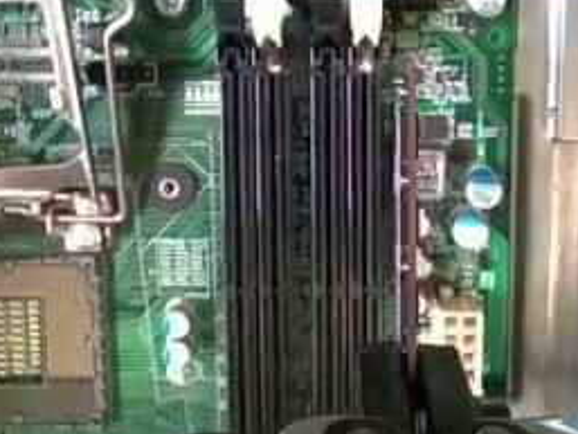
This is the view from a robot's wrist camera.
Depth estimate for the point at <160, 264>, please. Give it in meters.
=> Approximately 0.215 m.
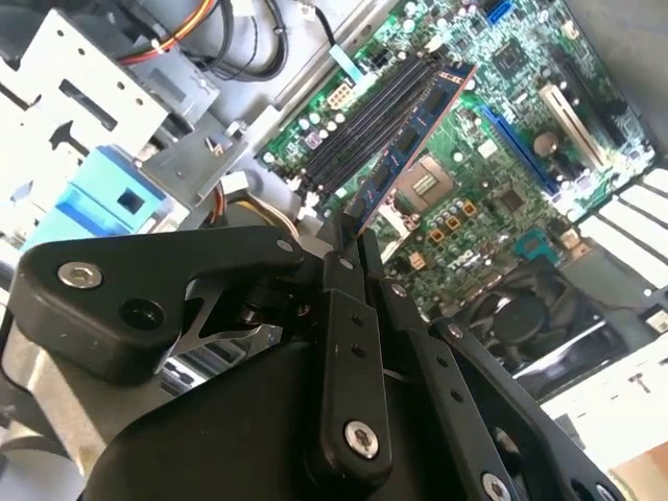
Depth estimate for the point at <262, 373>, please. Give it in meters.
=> Approximately 0.075 m.
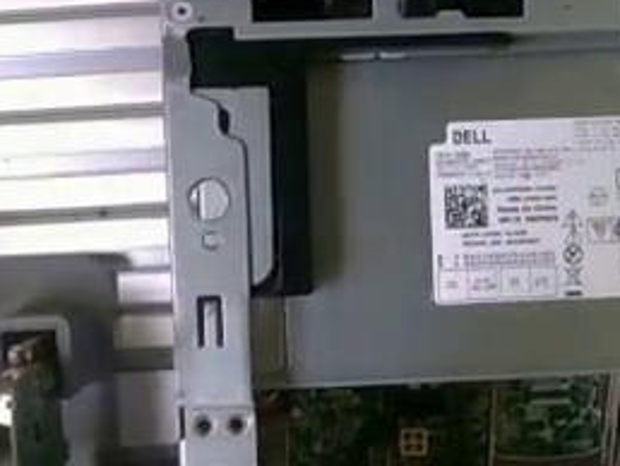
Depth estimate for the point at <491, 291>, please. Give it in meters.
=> Approximately 0.227 m.
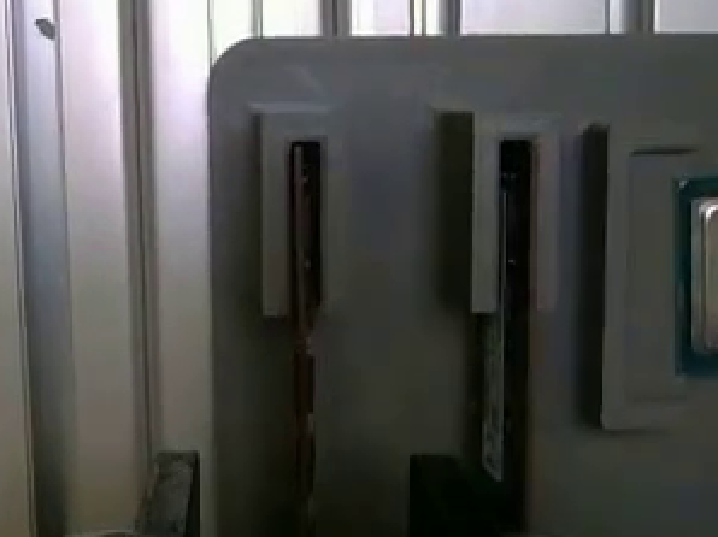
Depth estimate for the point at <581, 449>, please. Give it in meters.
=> Approximately 0.199 m.
